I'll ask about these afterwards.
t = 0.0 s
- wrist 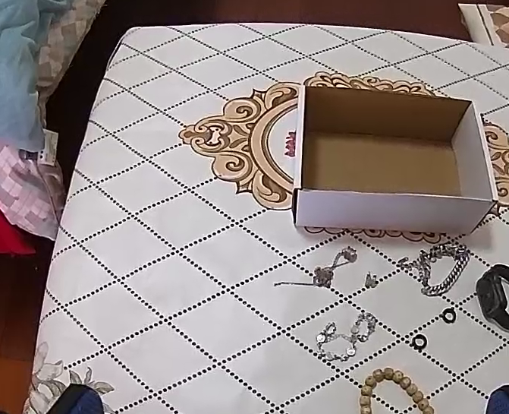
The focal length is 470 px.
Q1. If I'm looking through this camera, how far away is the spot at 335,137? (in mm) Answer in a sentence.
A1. The depth is 489 millimeters.

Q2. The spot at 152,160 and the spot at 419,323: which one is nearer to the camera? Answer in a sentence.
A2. The spot at 419,323 is in front.

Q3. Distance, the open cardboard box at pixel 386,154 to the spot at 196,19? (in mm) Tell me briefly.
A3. Looks like 988 millimeters.

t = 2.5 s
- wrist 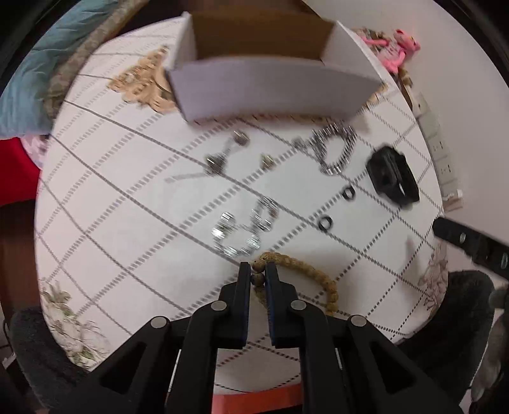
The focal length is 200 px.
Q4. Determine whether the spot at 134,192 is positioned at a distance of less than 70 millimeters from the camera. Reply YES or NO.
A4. NO

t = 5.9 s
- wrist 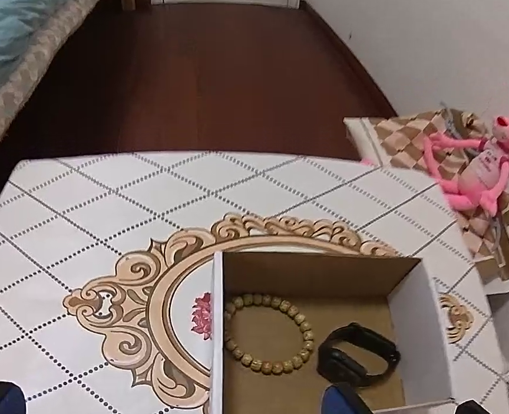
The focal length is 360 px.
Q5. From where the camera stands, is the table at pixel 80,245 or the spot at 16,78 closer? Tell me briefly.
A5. the table at pixel 80,245

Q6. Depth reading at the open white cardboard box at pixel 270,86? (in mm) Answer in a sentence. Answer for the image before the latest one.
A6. It's roughly 131 millimeters from the lens.

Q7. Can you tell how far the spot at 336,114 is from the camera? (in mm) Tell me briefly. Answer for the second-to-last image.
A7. Depth: 172 millimeters.

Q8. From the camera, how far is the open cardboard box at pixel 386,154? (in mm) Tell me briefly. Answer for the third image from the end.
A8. Around 477 millimeters.

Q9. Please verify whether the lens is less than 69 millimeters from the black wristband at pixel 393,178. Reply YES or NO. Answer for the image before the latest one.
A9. NO

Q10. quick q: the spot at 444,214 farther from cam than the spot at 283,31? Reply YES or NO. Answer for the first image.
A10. NO

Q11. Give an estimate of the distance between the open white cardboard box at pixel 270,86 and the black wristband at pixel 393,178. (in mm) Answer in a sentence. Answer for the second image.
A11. It's about 134 millimeters.

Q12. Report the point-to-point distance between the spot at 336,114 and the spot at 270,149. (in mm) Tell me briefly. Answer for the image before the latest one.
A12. Roughly 86 millimeters in a straight line.

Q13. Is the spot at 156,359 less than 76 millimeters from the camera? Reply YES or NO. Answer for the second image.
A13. YES

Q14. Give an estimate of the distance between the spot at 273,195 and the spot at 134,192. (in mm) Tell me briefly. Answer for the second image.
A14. Approximately 123 millimeters.

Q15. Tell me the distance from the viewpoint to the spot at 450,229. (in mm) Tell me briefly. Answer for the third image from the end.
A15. Somewhere near 423 millimeters.

